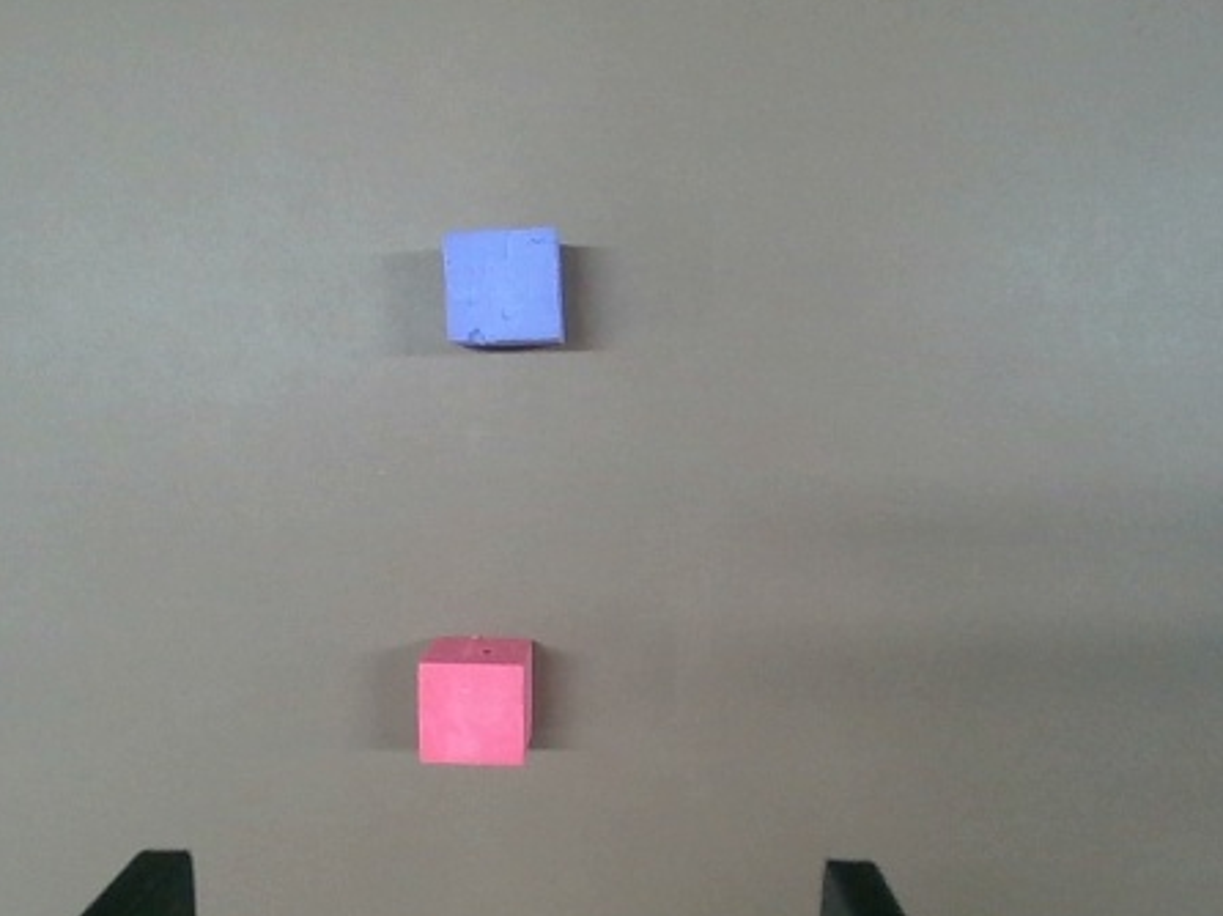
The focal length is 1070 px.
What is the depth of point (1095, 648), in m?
0.644
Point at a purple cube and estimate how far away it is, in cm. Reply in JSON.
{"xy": [505, 292], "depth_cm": 57.6}
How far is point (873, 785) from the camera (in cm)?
65.7
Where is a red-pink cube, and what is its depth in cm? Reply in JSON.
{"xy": [475, 700], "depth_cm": 59.8}
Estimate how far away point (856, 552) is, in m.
0.641
